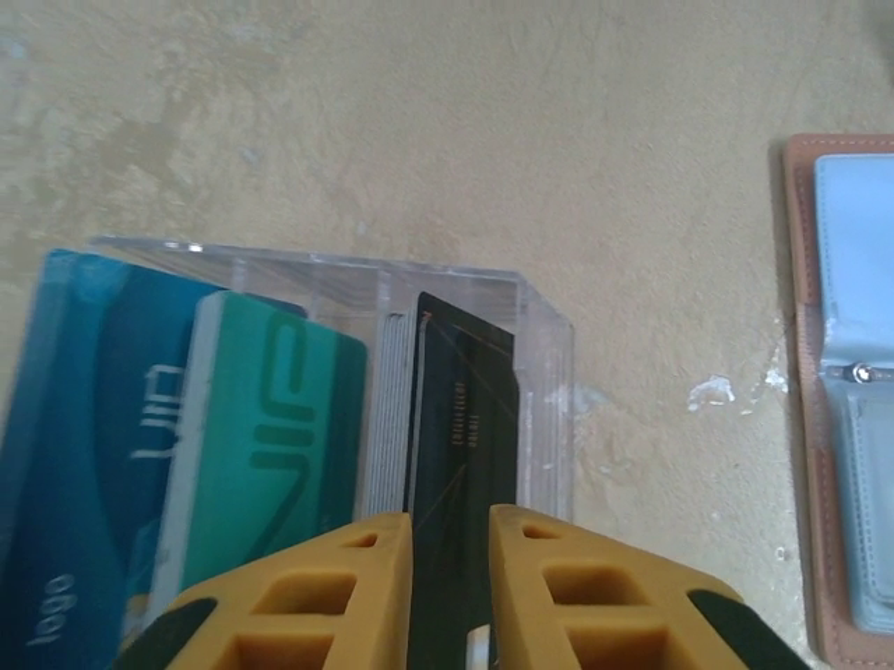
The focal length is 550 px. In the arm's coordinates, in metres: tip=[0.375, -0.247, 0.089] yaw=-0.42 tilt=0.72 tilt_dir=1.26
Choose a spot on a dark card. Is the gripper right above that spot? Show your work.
Dark card: at (467, 405)
Going straight down, the gripper lands at: (458, 517)
Offset right in the image ≈ 0.002 m
Offset up in the image ≈ 0.025 m
Image right, in the arm's axes = (cos(yaw), sin(yaw)) = (cos(-0.42), sin(-0.42)) = (0.913, -0.408)
Image up, in the arm's axes = (-sin(yaw), cos(yaw)) = (0.408, 0.913)
Move = offset right · image right + offset up · image up = 0.002 · (0.913, -0.408) + 0.025 · (0.408, 0.913) = (0.012, 0.022) m
Target = tip + move = (0.375, -0.247) + (0.012, 0.022) = (0.387, -0.225) m
Length of the move = √(0.012² + 0.022²) = 0.025 m
Lined up (within 0.02 m)? 0.025 ≥ 0.02, so no
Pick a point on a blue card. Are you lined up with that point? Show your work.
Blue card: at (84, 461)
Going straight down, the gripper lands at: (458, 517)
Offset right in the image ≈ -0.074 m
Offset up in the image ≈ 0.012 m
Image right, in the arm's axes = (cos(yaw), sin(yaw)) = (cos(-0.42), sin(-0.42)) = (0.913, -0.408)
Image up, in the arm's axes = (-sin(yaw), cos(yaw)) = (0.408, 0.913)
Move = offset right · image right + offset up · image up = -0.074 · (0.913, -0.408) + 0.012 · (0.408, 0.913) = (-0.063, 0.041) m
Target = tip + move = (0.375, -0.247) + (-0.063, 0.041) = (0.312, -0.206) m
Length of the move = √((-0.063)² + 0.041²) = 0.075 m
Lined up (within 0.02 m)? 0.075 ≥ 0.02, so no
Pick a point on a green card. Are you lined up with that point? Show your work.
Green card: at (266, 433)
Going straight down, the gripper lands at: (458, 517)
Offset right in the image ≈ -0.042 m
Offset up in the image ≈ 0.018 m
Image right, in the arm's axes = (cos(yaw), sin(yaw)) = (cos(-0.42), sin(-0.42)) = (0.913, -0.408)
Image up, in the arm's axes = (-sin(yaw), cos(yaw)) = (0.408, 0.913)
Move = offset right · image right + offset up · image up = -0.042 · (0.913, -0.408) + 0.018 · (0.408, 0.913) = (-0.031, 0.034) m
Target = tip + move = (0.375, -0.247) + (-0.031, 0.034) = (0.344, -0.213) m
Length of the move = √((-0.031)² + 0.034²) = 0.046 m
Lined up (within 0.02 m)? 0.046 ≥ 0.02, so no
